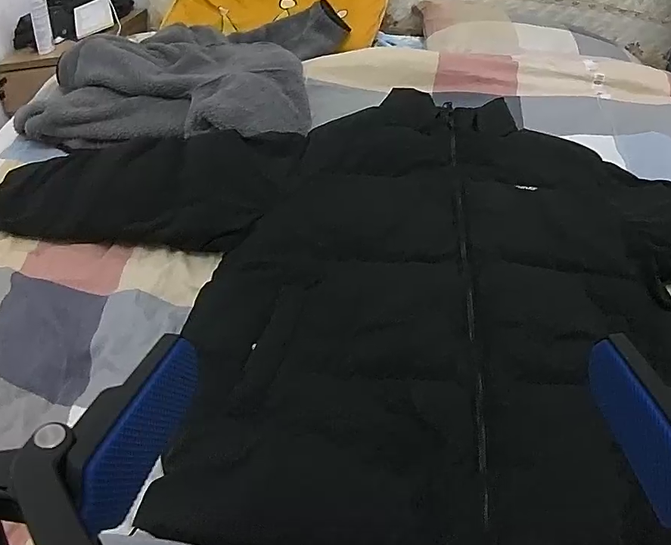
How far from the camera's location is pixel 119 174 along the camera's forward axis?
589 millimetres

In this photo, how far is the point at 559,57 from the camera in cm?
92.5

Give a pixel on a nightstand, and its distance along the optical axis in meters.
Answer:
(34, 68), 1.077 meters

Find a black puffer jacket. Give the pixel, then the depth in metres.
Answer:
(442, 310), 0.438 metres

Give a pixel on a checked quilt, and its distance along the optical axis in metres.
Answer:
[42,332], 0.468 metres

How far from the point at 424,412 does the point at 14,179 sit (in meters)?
0.675

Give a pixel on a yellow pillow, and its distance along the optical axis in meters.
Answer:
(276, 1), 1.054 meters

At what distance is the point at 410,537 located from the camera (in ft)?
0.965

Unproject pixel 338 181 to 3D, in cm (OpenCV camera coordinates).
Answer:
(0.3, -11.7, 59.3)

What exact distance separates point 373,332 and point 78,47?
87.1 centimetres

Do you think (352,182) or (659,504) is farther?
(352,182)

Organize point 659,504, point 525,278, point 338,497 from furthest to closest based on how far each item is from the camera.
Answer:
point 525,278 → point 338,497 → point 659,504

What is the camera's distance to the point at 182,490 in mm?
324

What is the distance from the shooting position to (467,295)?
45.1cm

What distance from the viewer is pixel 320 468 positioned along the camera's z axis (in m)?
0.333

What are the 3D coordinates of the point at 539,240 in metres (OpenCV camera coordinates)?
(0.236, -0.033, 0.503)

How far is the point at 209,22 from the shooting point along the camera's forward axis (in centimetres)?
105.2

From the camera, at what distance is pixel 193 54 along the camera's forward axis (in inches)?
33.58

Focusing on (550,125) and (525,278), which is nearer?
(525,278)

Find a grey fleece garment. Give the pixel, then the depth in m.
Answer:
(169,91), 0.753 m

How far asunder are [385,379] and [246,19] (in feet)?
3.373

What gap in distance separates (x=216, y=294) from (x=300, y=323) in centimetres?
9.8
